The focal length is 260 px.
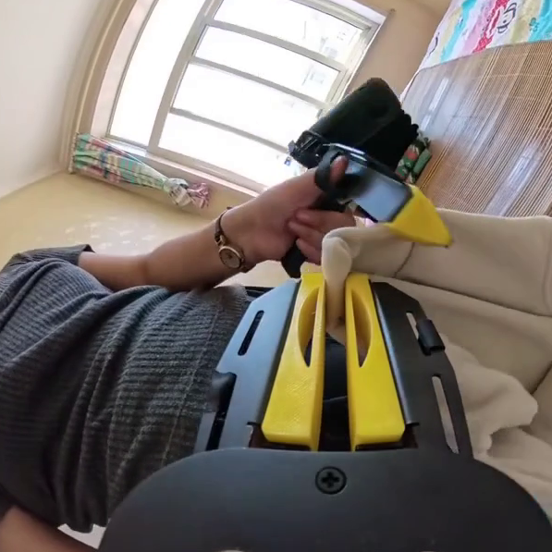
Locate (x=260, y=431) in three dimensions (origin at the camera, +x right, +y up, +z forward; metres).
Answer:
(-0.006, -0.041, 0.062)

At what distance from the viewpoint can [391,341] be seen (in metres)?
0.077

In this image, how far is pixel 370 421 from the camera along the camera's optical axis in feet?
0.187

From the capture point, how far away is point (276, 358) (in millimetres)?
79

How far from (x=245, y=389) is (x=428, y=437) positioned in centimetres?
5.1

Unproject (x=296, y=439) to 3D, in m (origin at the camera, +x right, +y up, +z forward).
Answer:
(0.004, -0.041, 0.058)

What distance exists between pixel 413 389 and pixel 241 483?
51 mm

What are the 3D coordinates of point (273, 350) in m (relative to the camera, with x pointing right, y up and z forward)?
(-0.001, -0.024, 0.081)

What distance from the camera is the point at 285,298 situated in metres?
0.102

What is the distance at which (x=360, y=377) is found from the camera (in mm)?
68

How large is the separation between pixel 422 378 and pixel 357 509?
4.2cm

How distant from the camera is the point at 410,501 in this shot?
3.5 cm

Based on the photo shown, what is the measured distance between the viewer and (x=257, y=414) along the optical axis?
0.210ft

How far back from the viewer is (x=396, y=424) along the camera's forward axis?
0.055m

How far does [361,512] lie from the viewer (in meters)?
0.035

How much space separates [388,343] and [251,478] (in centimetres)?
5.7

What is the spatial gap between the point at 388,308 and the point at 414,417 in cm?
4.4
